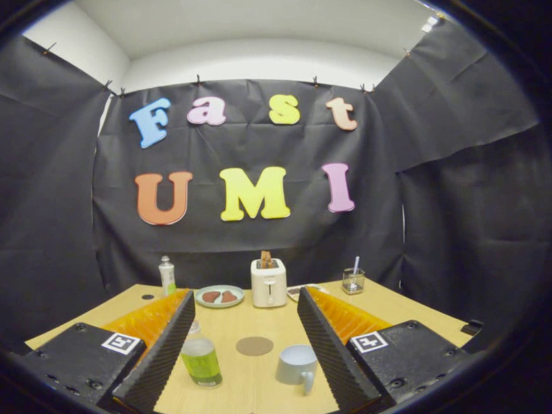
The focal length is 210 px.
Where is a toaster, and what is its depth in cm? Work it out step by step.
Pixel: (267, 283)
Edge pixels: (251, 283), (286, 282)
Span in pixels = √((286 − 251)² + (283 − 282)²) = 35 px
True span ≈ 12.0 cm
Depth = focal length × true span ÷ span in pixels = 210 × 12.0 ÷ 35 = 72.0 cm
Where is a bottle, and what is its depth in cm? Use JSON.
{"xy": [201, 357], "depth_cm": 23.5}
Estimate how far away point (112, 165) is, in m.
0.969
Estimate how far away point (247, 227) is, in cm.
100.7
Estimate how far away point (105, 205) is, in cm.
92.2
